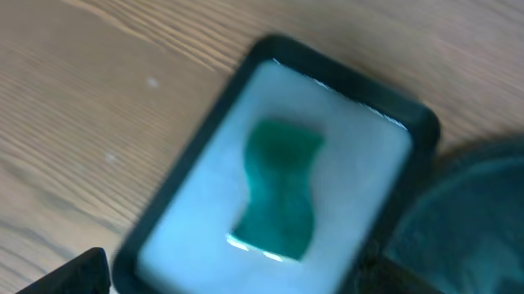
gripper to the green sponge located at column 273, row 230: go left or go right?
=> right
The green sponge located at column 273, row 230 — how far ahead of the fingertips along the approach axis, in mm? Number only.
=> 140
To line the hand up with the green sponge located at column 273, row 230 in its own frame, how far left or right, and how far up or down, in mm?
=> right by 33, down by 102
